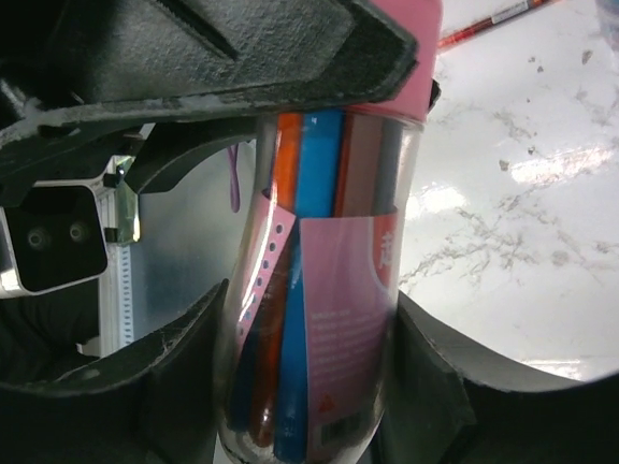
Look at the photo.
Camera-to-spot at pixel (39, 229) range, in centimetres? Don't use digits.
sixteen centimetres
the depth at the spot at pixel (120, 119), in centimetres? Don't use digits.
nine centimetres
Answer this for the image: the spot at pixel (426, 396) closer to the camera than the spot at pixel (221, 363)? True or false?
true
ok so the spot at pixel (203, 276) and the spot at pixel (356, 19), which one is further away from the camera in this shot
the spot at pixel (203, 276)
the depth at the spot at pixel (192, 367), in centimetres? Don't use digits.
ten centimetres
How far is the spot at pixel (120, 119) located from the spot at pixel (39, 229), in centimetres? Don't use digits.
ten centimetres
